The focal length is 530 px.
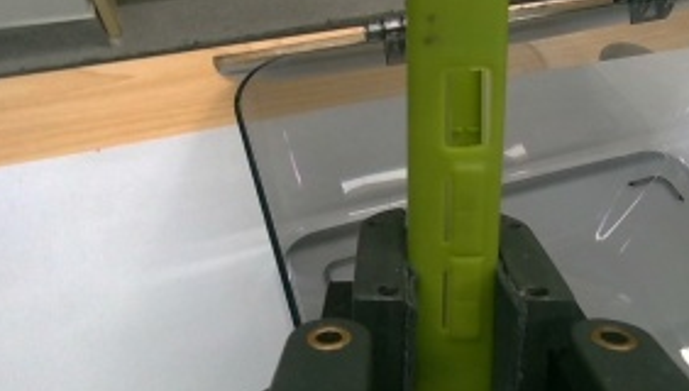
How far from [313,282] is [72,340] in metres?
0.099

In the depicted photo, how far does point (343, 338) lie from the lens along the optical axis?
0.073 metres

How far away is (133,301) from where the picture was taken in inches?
8.93

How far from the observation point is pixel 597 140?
0.285m

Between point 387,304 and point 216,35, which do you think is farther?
point 216,35

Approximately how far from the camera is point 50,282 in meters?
0.233

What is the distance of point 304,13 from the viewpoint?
4.674 feet

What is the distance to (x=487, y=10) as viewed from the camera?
0.266 feet

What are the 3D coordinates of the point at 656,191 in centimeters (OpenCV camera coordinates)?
(16.2, -0.2, 26.3)

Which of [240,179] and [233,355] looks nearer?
[233,355]

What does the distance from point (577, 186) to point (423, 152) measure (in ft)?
0.686

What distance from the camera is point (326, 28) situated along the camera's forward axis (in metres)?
1.398

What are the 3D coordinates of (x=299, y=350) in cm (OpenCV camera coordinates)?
(-0.6, 2.1, 7.0)

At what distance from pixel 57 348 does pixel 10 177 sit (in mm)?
101

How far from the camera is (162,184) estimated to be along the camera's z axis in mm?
266

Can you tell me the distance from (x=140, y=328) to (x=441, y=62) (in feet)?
0.604

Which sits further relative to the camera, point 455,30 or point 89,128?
point 89,128

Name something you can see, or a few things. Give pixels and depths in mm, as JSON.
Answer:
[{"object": "green case", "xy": [458, 164], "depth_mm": 85}, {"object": "open box", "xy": [651, 226], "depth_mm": 250}]
